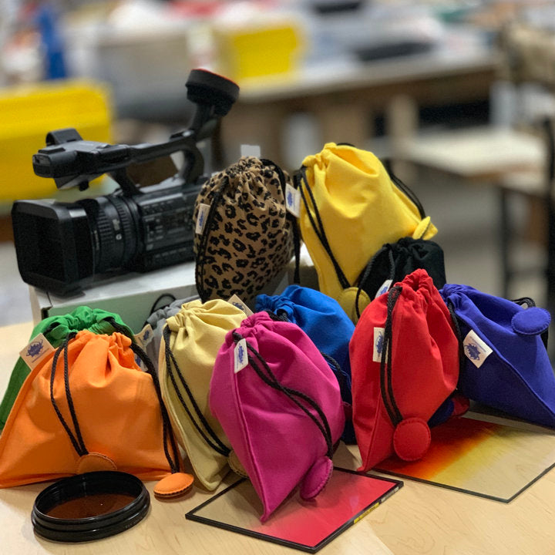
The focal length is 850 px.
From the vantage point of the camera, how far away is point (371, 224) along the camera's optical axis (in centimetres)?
119

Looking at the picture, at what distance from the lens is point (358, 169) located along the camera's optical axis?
1.21 meters

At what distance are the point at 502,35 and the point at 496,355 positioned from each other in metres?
2.31

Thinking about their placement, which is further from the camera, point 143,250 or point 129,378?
point 143,250

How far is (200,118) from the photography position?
145cm

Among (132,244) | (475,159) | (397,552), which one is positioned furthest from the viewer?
(475,159)

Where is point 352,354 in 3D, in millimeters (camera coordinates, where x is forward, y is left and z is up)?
(1030, -91, -94)

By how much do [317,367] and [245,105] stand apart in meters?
2.75

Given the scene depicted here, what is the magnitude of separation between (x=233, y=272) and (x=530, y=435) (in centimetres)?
45

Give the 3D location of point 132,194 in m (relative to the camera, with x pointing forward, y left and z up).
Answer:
(1.36, 0.23, 0.13)

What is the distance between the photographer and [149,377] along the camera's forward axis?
104 cm

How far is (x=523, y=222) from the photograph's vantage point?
395 centimetres

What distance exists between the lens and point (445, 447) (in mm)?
1035

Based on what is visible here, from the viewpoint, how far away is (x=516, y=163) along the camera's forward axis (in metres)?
2.90

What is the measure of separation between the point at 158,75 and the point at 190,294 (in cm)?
245

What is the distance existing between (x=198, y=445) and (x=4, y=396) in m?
0.32

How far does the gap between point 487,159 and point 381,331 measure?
6.86 feet

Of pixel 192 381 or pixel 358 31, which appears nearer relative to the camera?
pixel 192 381

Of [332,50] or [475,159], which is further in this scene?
[332,50]

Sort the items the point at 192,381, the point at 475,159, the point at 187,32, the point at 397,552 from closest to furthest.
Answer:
the point at 397,552
the point at 192,381
the point at 475,159
the point at 187,32

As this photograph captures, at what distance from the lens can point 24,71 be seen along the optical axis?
3572mm

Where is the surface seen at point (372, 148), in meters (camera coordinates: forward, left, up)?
(4.32, -0.49, 0.66)

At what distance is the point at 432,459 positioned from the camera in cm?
101
